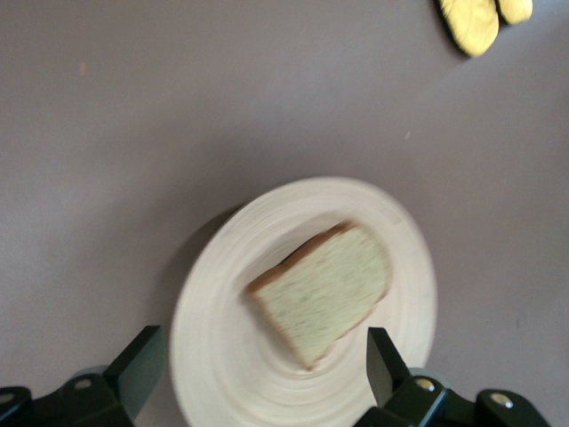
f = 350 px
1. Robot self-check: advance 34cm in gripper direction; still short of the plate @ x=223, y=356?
no
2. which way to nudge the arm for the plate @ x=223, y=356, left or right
left
